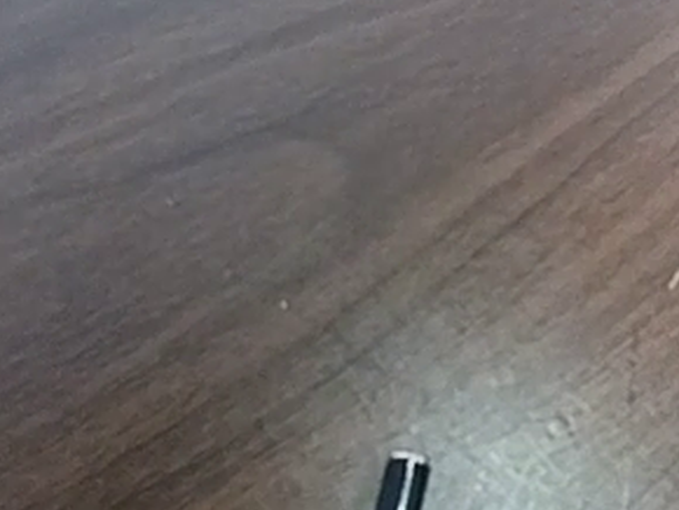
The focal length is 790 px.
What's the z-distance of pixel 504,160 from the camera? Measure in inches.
about 5.4 in

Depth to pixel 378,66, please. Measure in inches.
about 5.9 in

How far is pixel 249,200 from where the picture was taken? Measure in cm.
about 13.6 cm

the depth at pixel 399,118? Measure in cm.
about 14.3 cm

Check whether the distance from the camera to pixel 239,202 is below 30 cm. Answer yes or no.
yes

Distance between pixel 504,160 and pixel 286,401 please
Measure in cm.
about 5.7 cm

